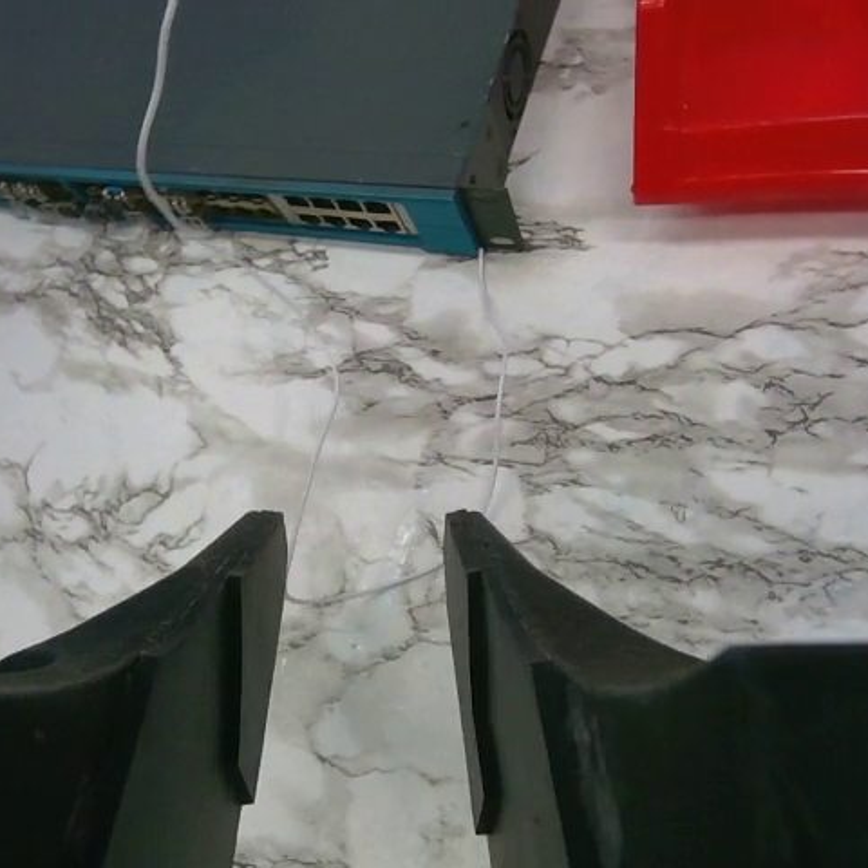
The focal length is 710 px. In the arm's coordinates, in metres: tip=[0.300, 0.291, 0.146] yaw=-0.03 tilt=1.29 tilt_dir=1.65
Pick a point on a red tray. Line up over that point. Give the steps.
Red tray: at (769, 98)
Where the gripper would land: (502, 619)
Error right in the image ≈ 0.129 m
Error up in the image ≈ 0.199 m
Image right, in the arm's axes = (cos(yaw), sin(yaw)) = (cos(-0.03), sin(-0.03)) = (1.000, -0.030)
Image up, in the arm's axes = (-sin(yaw), cos(yaw)) = (0.030, 1.000)
Move = error right × image right + error up × image up = 0.129 × (1.000, -0.030) + 0.199 × (0.030, 1.000) = (0.135, 0.195) m
Goal = tip + move = (0.300, 0.291) + (0.135, 0.195) = (0.435, 0.486) m
Length of the move = √(0.135² + 0.195²) = 0.237 m
Lined up already (within 0.02 m)? 0.237 ≥ 0.02, so no
